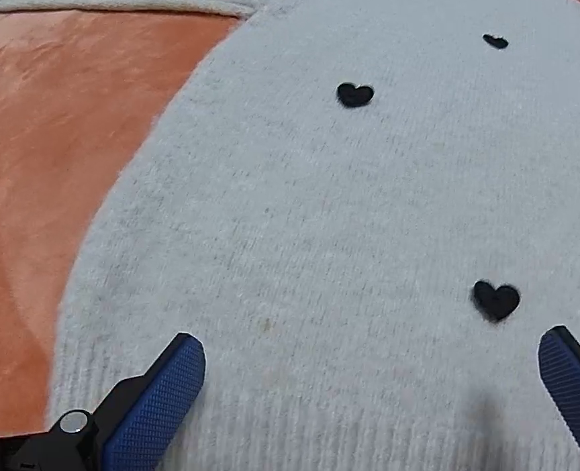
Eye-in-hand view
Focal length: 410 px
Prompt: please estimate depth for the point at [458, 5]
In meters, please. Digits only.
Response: 0.281

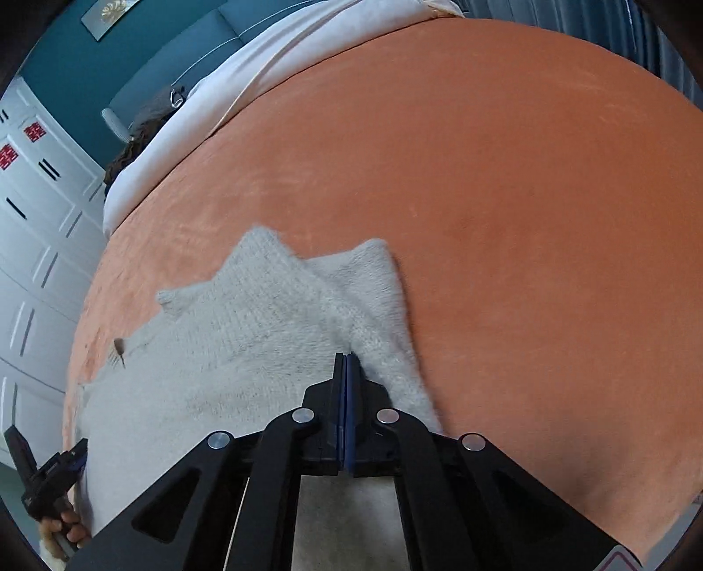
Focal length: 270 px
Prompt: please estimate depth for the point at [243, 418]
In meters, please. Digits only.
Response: 0.130

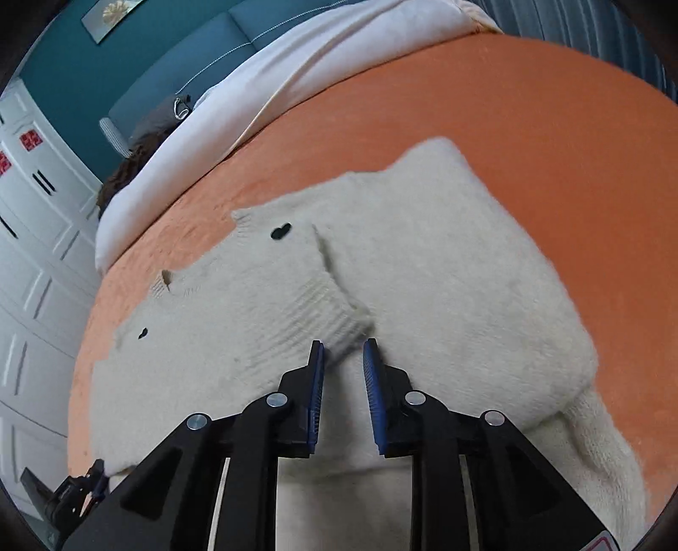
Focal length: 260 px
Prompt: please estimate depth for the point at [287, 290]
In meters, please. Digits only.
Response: 0.166

